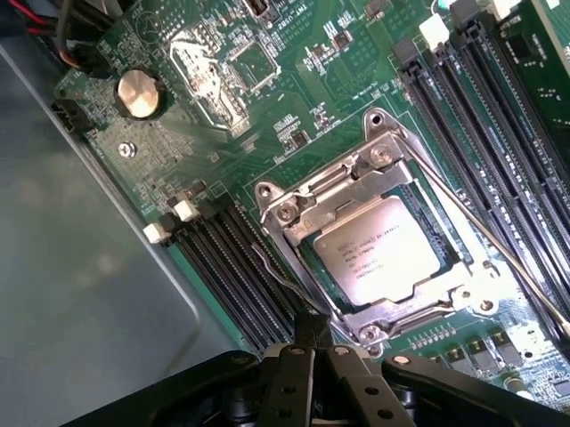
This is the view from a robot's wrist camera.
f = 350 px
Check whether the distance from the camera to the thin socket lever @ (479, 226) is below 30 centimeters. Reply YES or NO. YES.
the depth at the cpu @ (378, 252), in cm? Depth: 14.8 centimeters.
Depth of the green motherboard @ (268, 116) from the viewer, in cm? Roughly 14.9 centimeters.
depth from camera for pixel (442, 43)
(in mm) 113 millimeters from the camera.
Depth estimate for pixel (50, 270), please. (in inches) Maybe 5.0 inches.
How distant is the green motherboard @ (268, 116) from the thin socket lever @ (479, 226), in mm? I'd say 98 millimeters.
